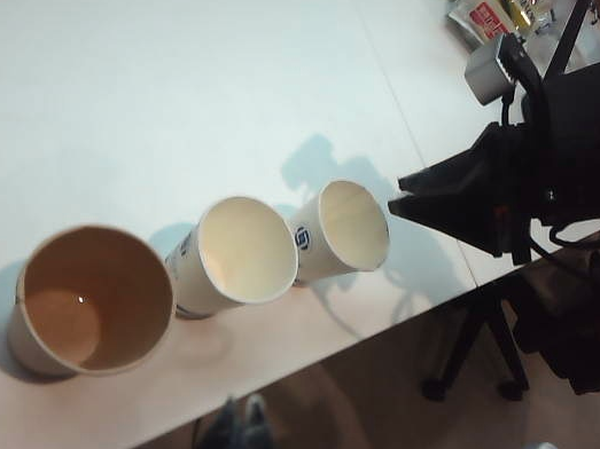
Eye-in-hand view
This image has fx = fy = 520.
[request] How much distance separates the camera from the point at (101, 16)?
[reply] 42.8 cm.
[request] How much distance separates the camera from the point at (459, 386)?
[reply] 186.3 cm.
[request] How much distance separates the camera from the point at (404, 386)?
[reply] 170.4 cm.
[request] How much distance separates the camera from the point at (217, 16)?
[reply] 51.0 cm.
